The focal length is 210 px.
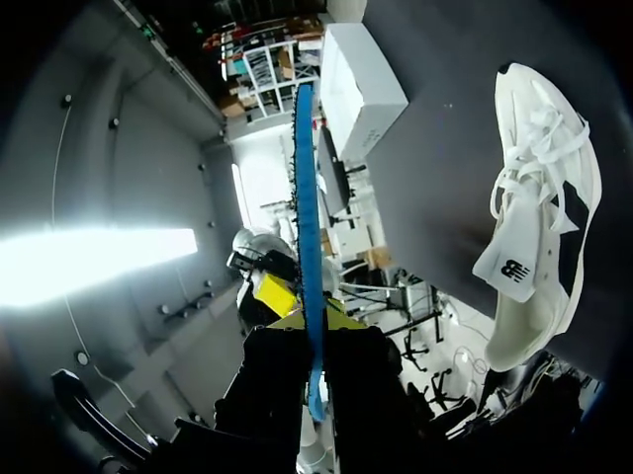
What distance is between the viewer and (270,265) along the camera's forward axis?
258 mm

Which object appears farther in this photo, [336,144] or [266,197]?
[266,197]

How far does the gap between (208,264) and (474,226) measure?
4.48 metres

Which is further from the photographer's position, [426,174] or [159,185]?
[159,185]

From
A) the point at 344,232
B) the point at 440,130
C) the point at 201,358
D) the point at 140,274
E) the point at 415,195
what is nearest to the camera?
the point at 440,130

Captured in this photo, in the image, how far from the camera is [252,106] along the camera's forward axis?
4.11 meters

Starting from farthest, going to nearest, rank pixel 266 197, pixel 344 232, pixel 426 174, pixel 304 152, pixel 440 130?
pixel 266 197
pixel 344 232
pixel 426 174
pixel 440 130
pixel 304 152

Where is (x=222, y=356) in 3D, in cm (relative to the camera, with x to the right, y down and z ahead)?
(-185.3, 239.2, 321.4)

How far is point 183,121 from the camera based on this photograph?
3188 mm

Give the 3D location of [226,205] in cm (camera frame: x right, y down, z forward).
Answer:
(-216.1, -64.8, 461.5)

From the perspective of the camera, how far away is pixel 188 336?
84.99 inches

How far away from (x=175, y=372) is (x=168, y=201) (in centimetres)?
271.6

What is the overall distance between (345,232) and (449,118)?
12.312 ft

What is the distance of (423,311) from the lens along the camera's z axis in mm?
1714

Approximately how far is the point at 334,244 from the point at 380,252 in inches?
59.40

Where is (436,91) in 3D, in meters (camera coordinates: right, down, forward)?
(0.195, -0.234, 0.244)

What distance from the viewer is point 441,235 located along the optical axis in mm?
376

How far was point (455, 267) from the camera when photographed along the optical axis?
1.119 ft

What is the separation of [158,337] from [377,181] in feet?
9.13

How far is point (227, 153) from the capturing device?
4510mm

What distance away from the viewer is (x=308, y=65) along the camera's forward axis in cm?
318.7

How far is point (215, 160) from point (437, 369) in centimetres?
590.6

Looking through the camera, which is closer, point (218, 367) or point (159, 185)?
point (159, 185)
